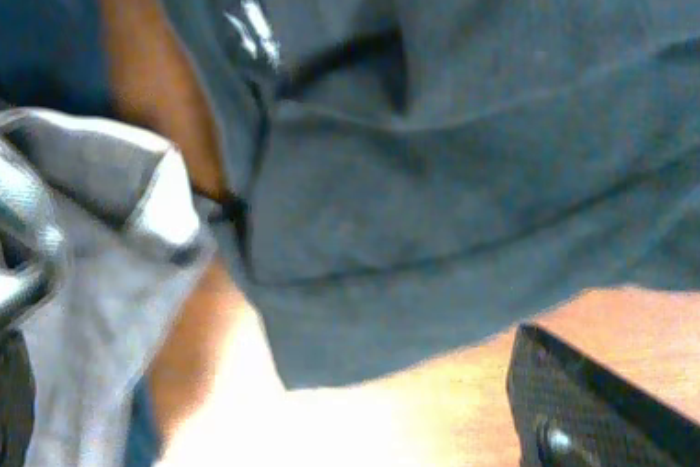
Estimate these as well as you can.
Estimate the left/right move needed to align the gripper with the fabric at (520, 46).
82 millimeters right
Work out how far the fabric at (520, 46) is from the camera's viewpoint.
198 millimeters
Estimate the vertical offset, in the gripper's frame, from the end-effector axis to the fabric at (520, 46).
15 millimeters up
